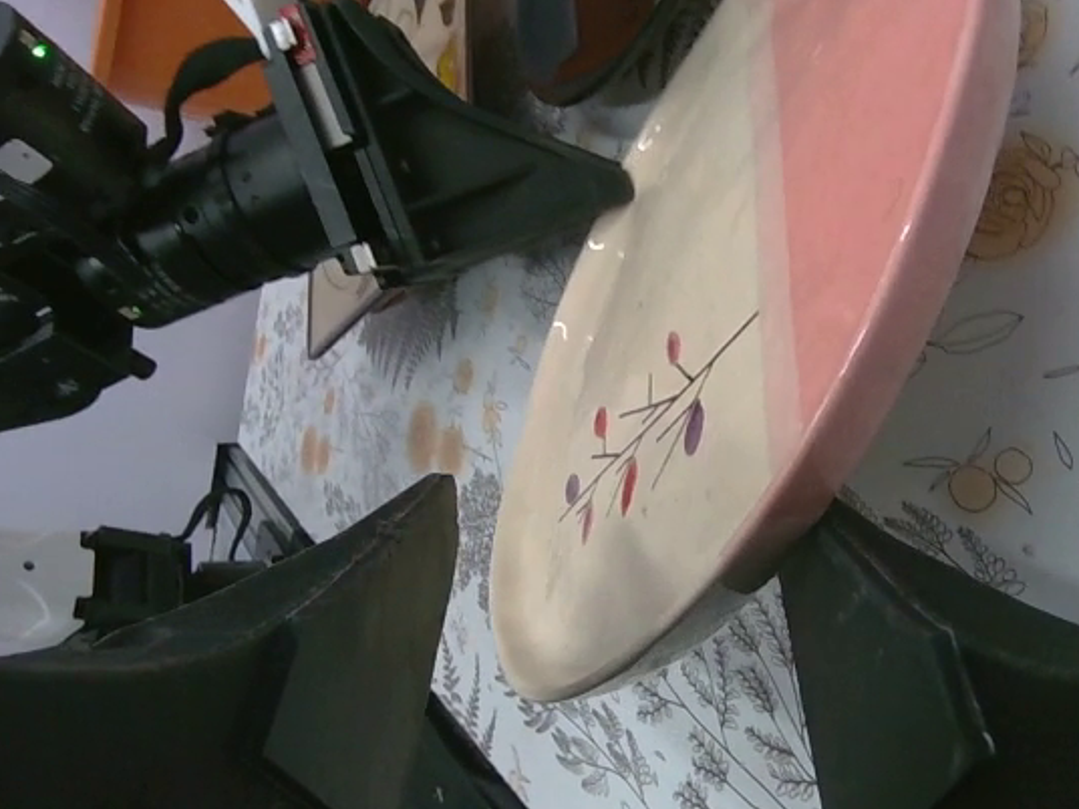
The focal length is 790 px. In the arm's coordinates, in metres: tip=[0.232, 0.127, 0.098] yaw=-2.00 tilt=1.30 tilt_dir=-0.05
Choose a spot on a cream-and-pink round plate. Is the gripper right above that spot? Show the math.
Cream-and-pink round plate: at (745, 318)
Going straight down, the gripper lands at: (671, 493)
Offset right in the picture ≈ 0.019 m
Offset up in the picture ≈ 0.032 m
Picture right, in the arm's axes = (cos(yaw), sin(yaw)) = (cos(-2.00), sin(-2.00)) = (-0.416, -0.909)
Picture up, in the arm's axes = (-sin(yaw), cos(yaw)) = (0.909, -0.416)
Move = offset right · picture right + offset up · picture up = 0.019 · (-0.416, -0.909) + 0.032 · (0.909, -0.416) = (0.021, -0.031) m
New position = tip + move = (0.232, 0.127) + (0.021, -0.031) = (0.253, 0.096) m
Length of the move = √(0.021² + (-0.031)²) = 0.037 m
Lined up (within 0.02 m)? 0.037 ≥ 0.02, so no
